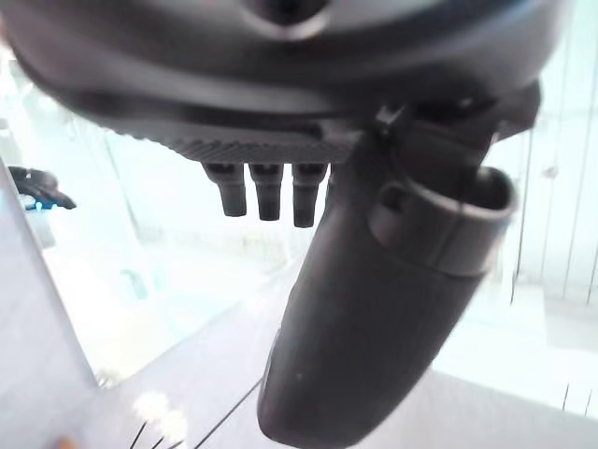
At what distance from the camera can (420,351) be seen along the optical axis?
0.218 feet

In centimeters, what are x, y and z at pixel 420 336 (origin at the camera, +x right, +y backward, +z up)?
(2.8, -6.5, -2.3)

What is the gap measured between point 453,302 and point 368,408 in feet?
0.13

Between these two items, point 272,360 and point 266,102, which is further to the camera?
point 272,360

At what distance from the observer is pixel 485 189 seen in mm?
54

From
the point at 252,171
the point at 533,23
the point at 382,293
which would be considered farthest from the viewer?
the point at 252,171

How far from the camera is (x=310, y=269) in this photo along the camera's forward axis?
7.4 cm

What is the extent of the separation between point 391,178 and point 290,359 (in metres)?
0.06

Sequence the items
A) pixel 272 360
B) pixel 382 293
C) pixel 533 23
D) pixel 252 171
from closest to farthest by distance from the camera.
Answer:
pixel 533 23
pixel 382 293
pixel 272 360
pixel 252 171

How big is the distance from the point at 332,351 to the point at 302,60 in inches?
2.52

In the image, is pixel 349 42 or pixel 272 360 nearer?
pixel 349 42

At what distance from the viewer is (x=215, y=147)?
0.07 m

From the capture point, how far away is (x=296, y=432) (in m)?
0.09

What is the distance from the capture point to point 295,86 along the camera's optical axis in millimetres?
48

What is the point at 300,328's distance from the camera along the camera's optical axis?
0.08m

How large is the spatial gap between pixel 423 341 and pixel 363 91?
5.5cm

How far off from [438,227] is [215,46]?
50 mm

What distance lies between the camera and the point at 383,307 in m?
0.06

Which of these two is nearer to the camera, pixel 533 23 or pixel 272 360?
pixel 533 23

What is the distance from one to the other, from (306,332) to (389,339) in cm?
2.1

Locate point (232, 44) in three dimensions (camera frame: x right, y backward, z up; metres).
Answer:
(-0.010, -0.043, 0.029)

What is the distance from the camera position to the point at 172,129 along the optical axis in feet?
0.20

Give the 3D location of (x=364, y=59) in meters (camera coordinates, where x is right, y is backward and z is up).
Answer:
(0.010, -0.044, 0.027)
